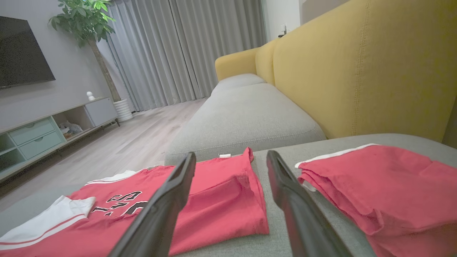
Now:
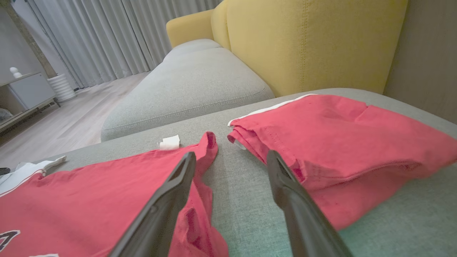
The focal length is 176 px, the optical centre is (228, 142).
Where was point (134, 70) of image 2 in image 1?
[183, 98]
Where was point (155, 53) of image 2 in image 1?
[202, 84]
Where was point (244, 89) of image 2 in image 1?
[295, 127]
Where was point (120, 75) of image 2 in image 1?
[171, 102]
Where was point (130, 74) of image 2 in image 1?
[179, 102]
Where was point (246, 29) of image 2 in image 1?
[295, 70]
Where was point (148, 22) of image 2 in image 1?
[199, 58]
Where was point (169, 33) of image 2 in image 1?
[217, 68]
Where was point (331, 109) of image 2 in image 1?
[396, 162]
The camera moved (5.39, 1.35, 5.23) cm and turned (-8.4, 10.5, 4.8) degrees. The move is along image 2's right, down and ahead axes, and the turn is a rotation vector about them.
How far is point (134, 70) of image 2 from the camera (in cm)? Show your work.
In image 1: (183, 98)
Lens distortion: small
Corrected for the turn = (183, 98) rotated by (8.4, -10.5, -4.8) degrees = (138, 71)
Disparity in x = 138 - 134 = 4 px, too small to triangulate
Depth ≈ 323.1 cm
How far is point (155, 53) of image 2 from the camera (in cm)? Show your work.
In image 1: (202, 84)
Lens distortion: small
Corrected for the turn = (202, 84) rotated by (8.4, -10.5, -4.8) degrees = (158, 54)
Disparity in x = 158 - 155 = 3 px, too small to triangulate
Depth ≈ 314.8 cm
